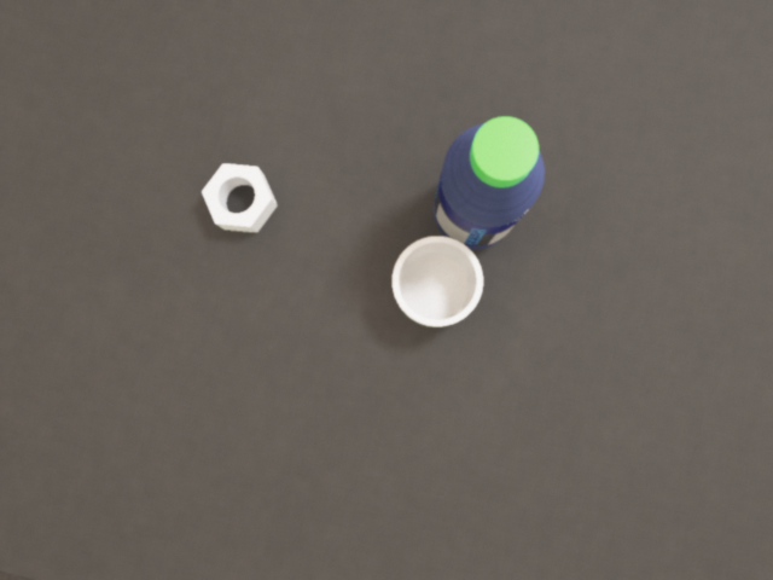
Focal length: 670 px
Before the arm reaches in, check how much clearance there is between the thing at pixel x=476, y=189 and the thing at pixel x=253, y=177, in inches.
~4 inches

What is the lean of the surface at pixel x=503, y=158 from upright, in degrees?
~90°

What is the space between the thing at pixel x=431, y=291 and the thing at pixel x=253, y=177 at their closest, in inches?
~4 inches

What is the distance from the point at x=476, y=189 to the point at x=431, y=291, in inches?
~4 inches

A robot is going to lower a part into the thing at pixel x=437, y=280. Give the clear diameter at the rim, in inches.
~2 inches

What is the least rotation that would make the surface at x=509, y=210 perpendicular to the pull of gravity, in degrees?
~63°

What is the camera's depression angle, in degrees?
~84°

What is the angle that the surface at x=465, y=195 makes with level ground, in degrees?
~63°

